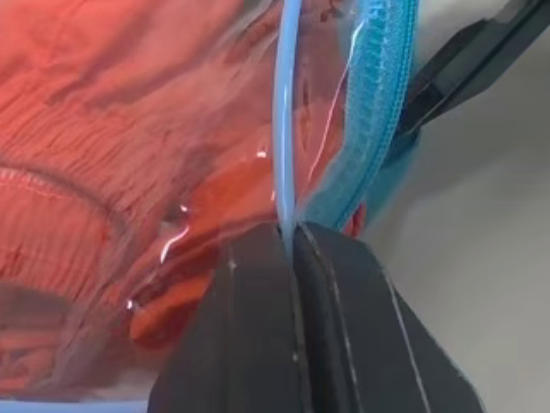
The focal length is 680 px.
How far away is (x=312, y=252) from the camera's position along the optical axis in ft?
0.264

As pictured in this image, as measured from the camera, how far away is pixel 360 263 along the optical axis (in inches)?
3.14

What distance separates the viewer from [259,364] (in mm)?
62

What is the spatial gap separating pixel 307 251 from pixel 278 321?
1.5 cm

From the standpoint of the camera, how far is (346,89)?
0.378ft

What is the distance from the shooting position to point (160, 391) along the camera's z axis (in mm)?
65

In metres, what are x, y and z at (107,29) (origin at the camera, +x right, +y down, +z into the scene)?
(-0.042, -0.044, 0.165)

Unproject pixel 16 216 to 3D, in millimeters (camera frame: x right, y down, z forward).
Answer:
(-54, 2, 139)

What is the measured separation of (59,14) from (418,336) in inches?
5.36

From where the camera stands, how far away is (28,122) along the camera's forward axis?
0.495 feet

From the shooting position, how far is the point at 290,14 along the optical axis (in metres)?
0.122

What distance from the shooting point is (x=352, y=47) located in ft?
0.387

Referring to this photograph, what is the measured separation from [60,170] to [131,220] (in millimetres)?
21

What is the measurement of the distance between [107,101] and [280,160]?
6.2 cm

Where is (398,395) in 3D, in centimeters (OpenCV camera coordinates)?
(1.1, 1.7, 6.2)

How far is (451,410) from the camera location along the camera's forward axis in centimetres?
6.2
